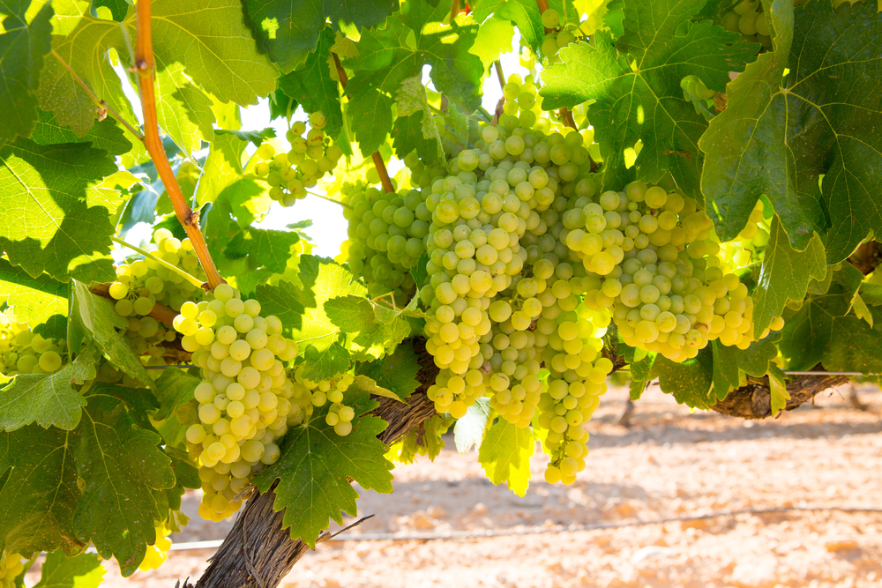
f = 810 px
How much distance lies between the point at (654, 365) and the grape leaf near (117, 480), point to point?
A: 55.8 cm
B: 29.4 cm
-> A: 55.8 cm
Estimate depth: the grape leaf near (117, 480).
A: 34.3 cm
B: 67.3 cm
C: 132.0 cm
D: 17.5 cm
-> B: 67.3 cm
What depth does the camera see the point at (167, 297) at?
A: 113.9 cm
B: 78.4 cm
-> B: 78.4 cm
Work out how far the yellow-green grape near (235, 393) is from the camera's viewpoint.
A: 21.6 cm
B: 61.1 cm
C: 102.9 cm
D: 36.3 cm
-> B: 61.1 cm
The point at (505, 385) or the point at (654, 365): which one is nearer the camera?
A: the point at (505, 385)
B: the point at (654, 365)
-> A: the point at (505, 385)
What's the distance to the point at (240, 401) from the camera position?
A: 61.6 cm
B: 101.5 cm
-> A: 61.6 cm
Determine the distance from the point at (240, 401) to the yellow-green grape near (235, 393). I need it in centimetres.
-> 0.8 cm.
